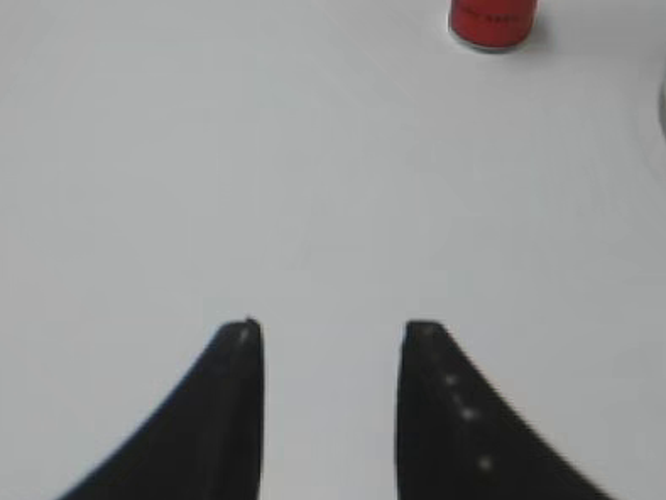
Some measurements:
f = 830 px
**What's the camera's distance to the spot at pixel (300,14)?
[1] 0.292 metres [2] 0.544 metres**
2

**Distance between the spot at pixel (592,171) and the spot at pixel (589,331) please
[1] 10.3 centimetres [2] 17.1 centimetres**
1

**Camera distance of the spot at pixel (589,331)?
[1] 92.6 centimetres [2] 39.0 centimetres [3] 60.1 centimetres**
2

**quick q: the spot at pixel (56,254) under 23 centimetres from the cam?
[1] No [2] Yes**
1

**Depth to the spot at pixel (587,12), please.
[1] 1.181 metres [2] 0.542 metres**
2

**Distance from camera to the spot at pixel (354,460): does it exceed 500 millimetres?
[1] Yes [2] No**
2

